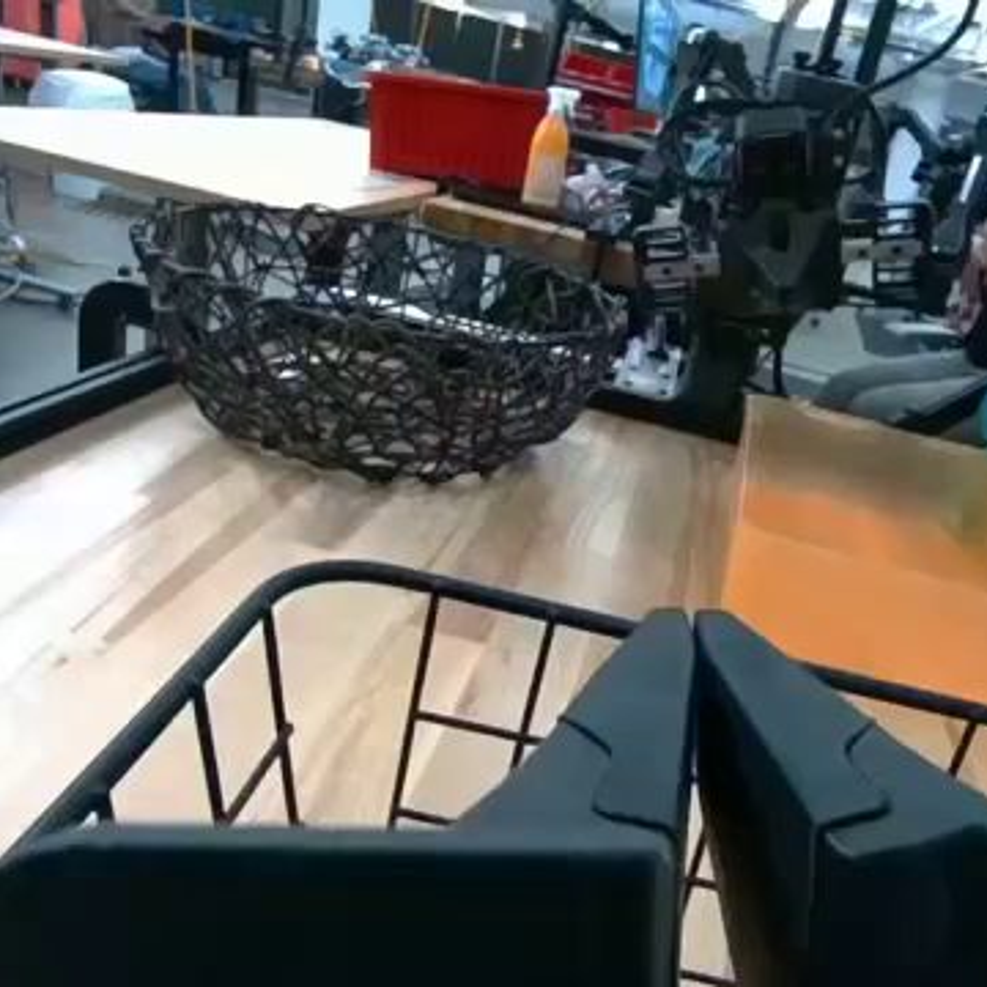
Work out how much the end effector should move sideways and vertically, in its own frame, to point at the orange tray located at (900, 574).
right: 12.2 cm, down: 12.0 cm
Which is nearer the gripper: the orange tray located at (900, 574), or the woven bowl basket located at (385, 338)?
the orange tray
